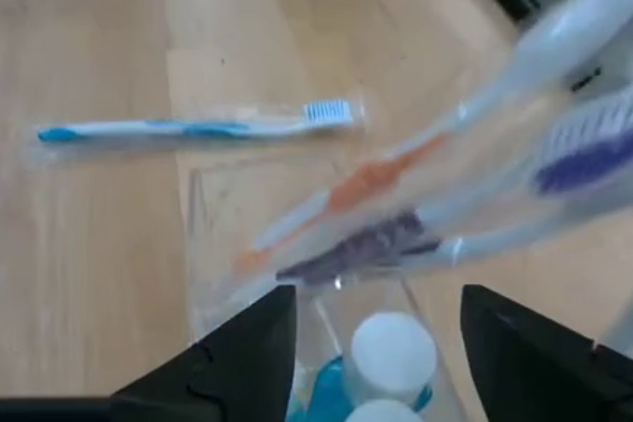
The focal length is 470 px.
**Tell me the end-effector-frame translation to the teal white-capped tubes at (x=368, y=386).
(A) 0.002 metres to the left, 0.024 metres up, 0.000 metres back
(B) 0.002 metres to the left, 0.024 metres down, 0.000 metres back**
B

